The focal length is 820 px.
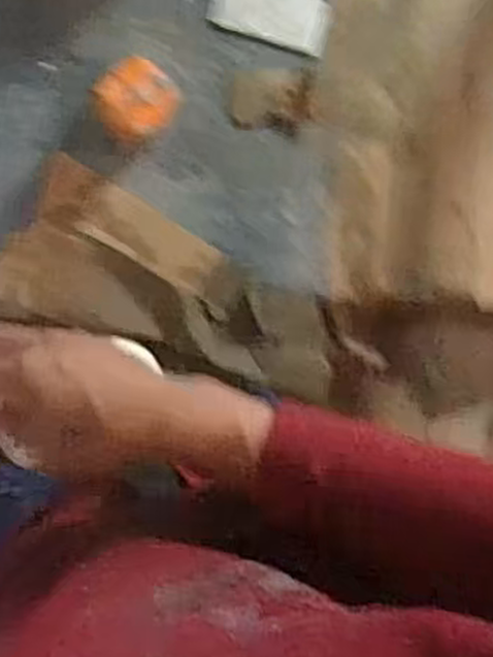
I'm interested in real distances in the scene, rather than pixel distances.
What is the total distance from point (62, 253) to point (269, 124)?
42.2 cm

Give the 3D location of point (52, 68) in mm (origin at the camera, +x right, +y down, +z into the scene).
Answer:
(-323, -434, 1301)

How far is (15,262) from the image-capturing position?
1299 millimetres

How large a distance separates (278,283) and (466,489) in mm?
1006

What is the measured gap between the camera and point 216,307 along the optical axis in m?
1.387

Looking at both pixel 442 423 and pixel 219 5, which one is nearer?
pixel 219 5

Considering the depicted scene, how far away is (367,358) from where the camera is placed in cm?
148.4

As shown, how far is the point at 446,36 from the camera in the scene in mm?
1449

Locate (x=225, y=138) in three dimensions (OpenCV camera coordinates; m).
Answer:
(-0.036, -0.329, 1.390)

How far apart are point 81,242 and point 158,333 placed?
0.200 m

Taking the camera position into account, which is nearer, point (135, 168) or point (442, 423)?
point (135, 168)

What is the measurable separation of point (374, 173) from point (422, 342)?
1.029 ft

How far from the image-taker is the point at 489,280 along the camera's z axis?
1523 millimetres

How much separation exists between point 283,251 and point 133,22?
0.477 meters

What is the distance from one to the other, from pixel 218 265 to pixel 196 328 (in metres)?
0.111

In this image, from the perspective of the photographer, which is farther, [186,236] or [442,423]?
[442,423]

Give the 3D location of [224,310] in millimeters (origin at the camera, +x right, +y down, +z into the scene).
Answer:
(-39, -33, 1391)

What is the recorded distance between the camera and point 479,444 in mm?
1524

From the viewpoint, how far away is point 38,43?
4.240 ft

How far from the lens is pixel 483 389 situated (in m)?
1.535

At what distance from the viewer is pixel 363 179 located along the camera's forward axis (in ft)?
4.743
